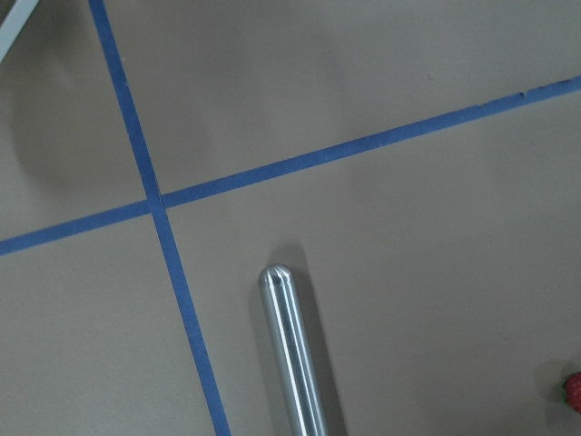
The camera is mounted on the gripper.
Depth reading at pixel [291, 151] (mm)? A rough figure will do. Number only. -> 289
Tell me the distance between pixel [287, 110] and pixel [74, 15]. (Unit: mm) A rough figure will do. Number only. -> 157
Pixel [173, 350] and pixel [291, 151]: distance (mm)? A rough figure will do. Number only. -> 158
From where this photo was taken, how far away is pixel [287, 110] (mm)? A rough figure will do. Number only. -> 288
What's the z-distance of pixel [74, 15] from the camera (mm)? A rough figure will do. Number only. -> 284
